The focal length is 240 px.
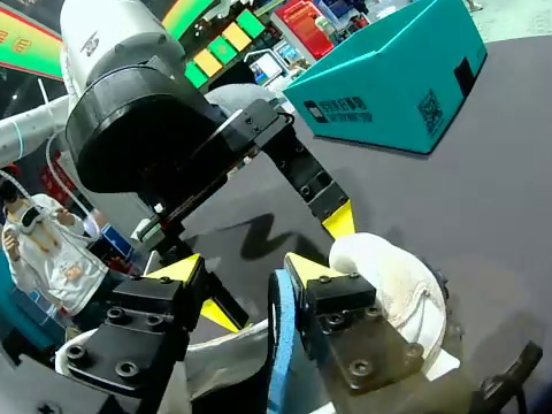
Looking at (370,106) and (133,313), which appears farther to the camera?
(370,106)

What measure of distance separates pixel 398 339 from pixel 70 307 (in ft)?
4.564

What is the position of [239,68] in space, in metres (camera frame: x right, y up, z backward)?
(-0.918, 3.737, -5.793)

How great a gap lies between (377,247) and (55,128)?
2.199ft

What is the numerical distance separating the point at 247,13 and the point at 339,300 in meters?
8.468

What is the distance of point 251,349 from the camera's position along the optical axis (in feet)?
0.427

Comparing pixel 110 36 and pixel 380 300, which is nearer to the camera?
pixel 380 300

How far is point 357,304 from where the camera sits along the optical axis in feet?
0.255

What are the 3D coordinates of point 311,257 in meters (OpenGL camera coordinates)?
(0.043, -0.061, -0.290)

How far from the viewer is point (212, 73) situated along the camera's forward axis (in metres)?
6.388

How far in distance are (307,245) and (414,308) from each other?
0.762 ft

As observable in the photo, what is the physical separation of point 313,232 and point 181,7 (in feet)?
26.130

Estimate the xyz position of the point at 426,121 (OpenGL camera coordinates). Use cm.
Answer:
(18.7, 9.4, -24.3)

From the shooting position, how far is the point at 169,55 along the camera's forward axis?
14.8 centimetres

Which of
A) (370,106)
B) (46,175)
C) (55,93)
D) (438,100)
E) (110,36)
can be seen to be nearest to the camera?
(110,36)

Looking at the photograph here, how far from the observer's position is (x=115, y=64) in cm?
12.1

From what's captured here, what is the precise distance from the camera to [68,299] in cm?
81.9

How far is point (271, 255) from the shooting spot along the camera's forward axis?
1.131ft

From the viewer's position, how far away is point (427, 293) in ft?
0.274

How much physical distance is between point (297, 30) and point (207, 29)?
2.816 metres

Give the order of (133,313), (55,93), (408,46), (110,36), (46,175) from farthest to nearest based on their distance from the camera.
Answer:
1. (55,93)
2. (46,175)
3. (408,46)
4. (110,36)
5. (133,313)

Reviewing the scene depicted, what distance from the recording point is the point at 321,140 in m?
0.540

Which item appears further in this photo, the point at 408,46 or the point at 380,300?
the point at 408,46
